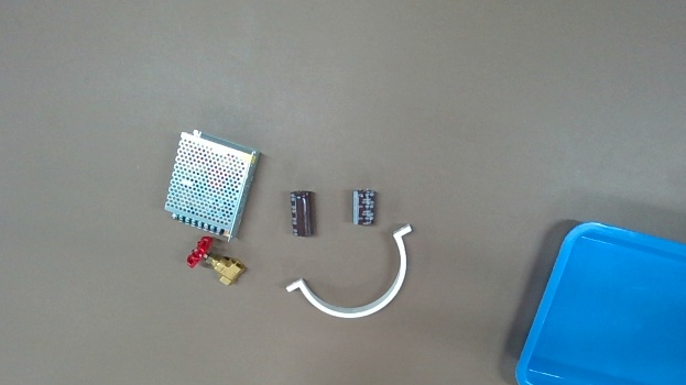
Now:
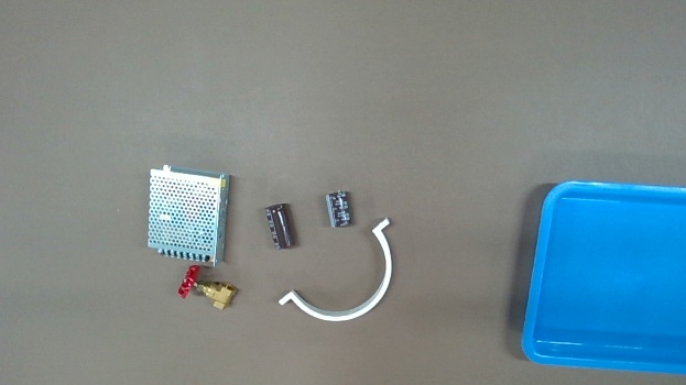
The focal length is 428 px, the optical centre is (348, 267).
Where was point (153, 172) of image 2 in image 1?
[184, 135]
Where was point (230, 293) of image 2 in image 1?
[239, 270]
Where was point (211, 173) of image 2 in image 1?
[243, 147]
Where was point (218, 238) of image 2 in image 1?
[237, 213]
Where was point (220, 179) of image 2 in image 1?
[251, 155]
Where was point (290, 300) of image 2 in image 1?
[297, 288]
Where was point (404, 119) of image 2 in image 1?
[445, 130]
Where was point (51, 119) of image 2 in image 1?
[85, 60]
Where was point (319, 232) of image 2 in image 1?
[339, 226]
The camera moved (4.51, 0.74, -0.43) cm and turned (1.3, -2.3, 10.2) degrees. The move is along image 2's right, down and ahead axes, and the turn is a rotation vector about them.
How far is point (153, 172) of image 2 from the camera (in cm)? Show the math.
In image 1: (184, 135)
Lens distortion: small
Without the rotation = (184, 135) rotated by (-1.3, 2.3, -10.2) degrees = (185, 176)
Parallax in x = 185 - 153 = 32 px
Pixels from centre = 185 - 348 = -163 px
Depth = (focal length · move right - pixels from centre · move ahead) / parallax = (428 · 4.51 - (-163) · (-0.43)) / 32 = (1930.28 - 70.09) / 32 = 1860.19 / 32 = 58.1 cm
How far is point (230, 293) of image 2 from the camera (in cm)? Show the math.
In image 1: (239, 270)
Lens distortion: small
Without the rotation = (239, 270) rotated by (-1.3, 2.3, -10.2) degrees = (260, 297)
Parallax in x = 260 - 230 = 30 px
Pixels from centre = 260 - 348 = -88 px
Depth = (focal length · move right - pixels from centre · move ahead) / parallax = (428 · 4.51 - (-88) · (-0.43)) / 30 = (1930.28 - 37.84) / 30 = 1892.44 / 30 = 63.1 cm
